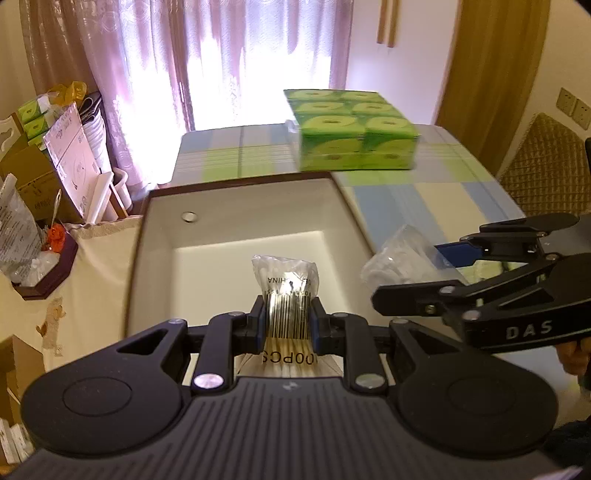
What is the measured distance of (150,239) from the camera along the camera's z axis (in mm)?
300

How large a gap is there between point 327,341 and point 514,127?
4.214ft

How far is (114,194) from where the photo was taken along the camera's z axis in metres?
1.179

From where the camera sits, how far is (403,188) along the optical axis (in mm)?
538

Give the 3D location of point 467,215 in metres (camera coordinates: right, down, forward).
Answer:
(0.369, -0.042, 0.494)

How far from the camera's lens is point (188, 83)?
48.37 inches

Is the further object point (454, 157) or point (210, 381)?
point (454, 157)

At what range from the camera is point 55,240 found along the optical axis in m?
0.675

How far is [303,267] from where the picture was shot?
15.2 cm

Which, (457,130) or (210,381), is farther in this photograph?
(457,130)

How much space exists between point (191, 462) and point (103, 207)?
1317mm

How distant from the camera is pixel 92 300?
62.0cm

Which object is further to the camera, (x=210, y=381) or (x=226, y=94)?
(x=226, y=94)

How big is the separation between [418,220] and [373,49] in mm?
985

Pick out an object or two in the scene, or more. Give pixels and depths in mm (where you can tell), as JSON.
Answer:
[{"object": "open brown-rimmed white box", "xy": [159, 236], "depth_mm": 344}, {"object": "checked tablecloth", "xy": [424, 199], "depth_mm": 518}, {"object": "floss pack", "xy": [399, 262]}, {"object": "wicker chair", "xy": [546, 162]}]

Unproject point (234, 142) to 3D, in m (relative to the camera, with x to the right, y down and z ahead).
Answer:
(-0.137, -0.225, 0.630)

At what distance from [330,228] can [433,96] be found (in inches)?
27.44

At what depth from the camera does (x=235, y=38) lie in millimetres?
1127
